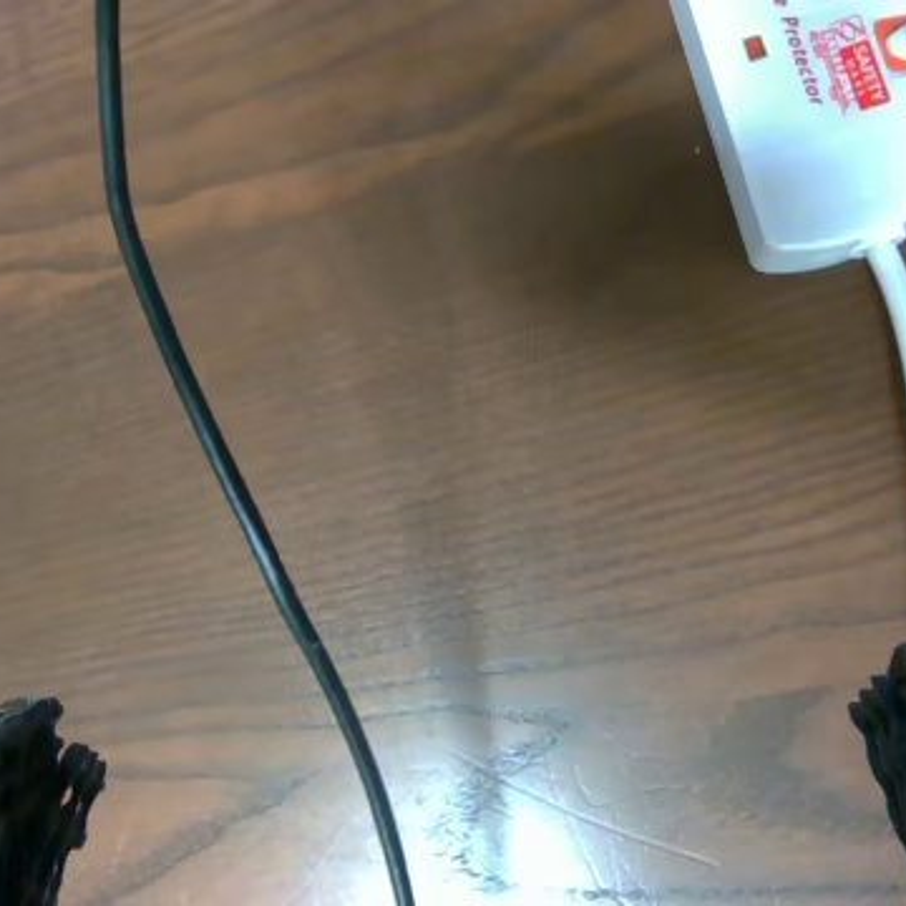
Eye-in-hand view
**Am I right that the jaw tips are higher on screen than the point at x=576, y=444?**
no

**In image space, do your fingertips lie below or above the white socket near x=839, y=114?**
below

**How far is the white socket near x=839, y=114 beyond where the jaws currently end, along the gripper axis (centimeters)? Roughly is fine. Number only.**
16

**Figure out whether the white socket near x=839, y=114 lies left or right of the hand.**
right

